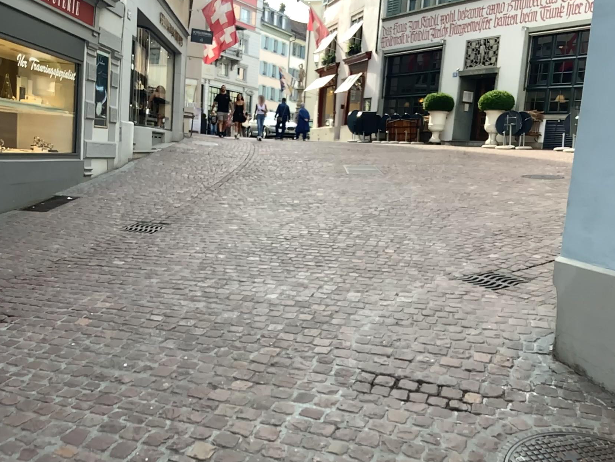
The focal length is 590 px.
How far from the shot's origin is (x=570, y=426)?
2.53 m

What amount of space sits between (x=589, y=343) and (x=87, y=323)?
2.86 metres

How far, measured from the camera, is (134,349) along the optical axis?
327 centimetres

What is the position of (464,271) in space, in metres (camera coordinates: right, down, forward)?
(1.28, 0.33, 4.80)

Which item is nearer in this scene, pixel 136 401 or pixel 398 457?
pixel 398 457

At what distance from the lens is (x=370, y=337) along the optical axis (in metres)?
3.39

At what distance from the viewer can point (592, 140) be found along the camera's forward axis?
2.97 metres

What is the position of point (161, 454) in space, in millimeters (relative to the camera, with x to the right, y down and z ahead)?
(-559, 859, 2285)

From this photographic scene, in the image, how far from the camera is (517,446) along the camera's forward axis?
2.38m

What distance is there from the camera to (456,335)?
11.3 ft

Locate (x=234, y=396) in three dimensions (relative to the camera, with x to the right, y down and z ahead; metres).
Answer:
(-0.34, 0.76, 2.73)

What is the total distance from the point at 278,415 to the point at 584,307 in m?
1.63

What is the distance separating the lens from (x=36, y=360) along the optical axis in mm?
3140

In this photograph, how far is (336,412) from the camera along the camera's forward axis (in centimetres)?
259

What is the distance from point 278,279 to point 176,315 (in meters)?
1.00

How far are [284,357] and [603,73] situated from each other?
2.16 metres

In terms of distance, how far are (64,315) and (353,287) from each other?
77.5 inches

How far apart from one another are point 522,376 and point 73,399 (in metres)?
2.16

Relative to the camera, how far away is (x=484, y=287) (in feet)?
14.4
